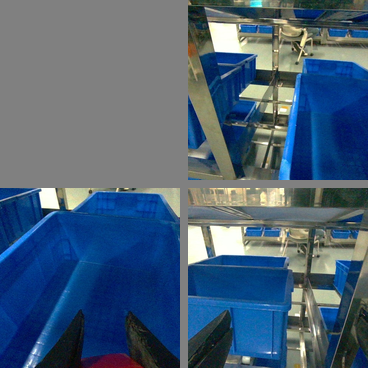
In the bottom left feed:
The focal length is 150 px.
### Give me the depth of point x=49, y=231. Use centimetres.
I'd estimate 40.0 centimetres.

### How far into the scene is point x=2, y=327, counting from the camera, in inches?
Close to 11.2 inches.

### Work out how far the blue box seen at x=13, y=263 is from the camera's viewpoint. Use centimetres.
Around 28.4 centimetres.

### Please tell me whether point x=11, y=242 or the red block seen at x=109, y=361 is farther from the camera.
Point x=11, y=242 is the farther one.

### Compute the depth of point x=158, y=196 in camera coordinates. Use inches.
28.4 inches.

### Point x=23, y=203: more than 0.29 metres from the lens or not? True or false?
true

